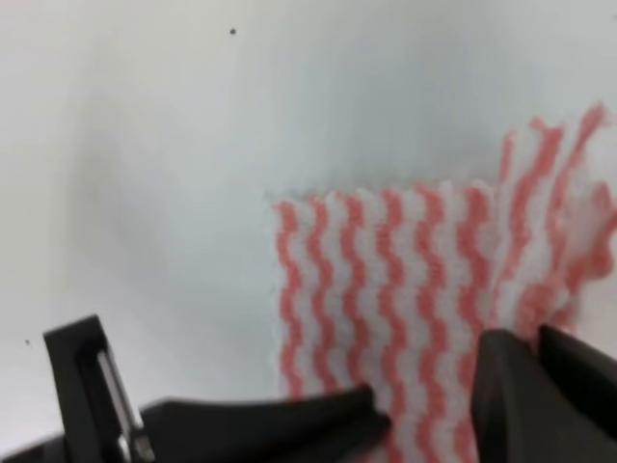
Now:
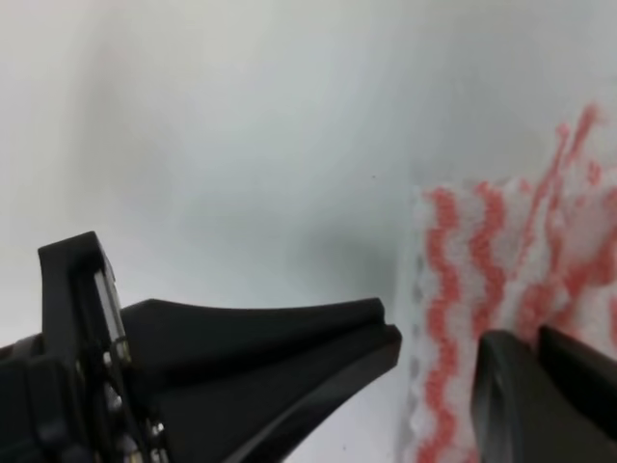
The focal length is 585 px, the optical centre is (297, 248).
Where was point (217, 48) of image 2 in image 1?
[110, 101]
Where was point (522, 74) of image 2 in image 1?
[336, 110]
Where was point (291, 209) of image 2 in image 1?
[177, 229]
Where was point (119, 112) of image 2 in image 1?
[32, 160]
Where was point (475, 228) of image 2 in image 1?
[312, 230]
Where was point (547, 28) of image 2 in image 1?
[350, 74]
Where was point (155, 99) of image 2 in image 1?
[62, 147]
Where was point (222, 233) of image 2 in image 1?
[123, 255]
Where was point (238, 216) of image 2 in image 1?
[135, 239]
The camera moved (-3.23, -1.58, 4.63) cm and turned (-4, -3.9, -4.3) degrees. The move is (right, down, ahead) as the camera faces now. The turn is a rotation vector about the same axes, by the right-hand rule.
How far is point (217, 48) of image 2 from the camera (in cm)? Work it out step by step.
In image 1: (110, 101)
Lens distortion: small
With the camera's turn undone = (110, 101) rotated by (4, 3.9, 4.3) degrees = (163, 48)
Parallax in x = 163 − 217 = -54 px
Pixels from centre = 163 − 297 = -134 px
Depth = (focal length × move right − pixels from centre × move ahead) ÷ parallax = (585 × (-3.23) − (-134) × 4.63) ÷ (-54) = (-1889.55 − (-620.42)) ÷ (-54) = -1269.13 ÷ (-54) = 23.5 cm
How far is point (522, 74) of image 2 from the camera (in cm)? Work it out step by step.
In image 1: (336, 110)
Lens distortion: small
With the camera's turn undone = (336, 110) rotated by (4, 3.9, 4.3) degrees = (389, 70)
Parallax in x = 389 − 522 = -133 px
Pixels from centre = 389 − 297 = 92 px
Depth = (focal length × move right − pixels from centre × move ahead) ÷ parallax = (585 × (-3.23) − 92 × 4.63) ÷ (-133) = (-1889.55 − 425.96) ÷ (-133) = -2315.51 ÷ (-133) = 17.4 cm
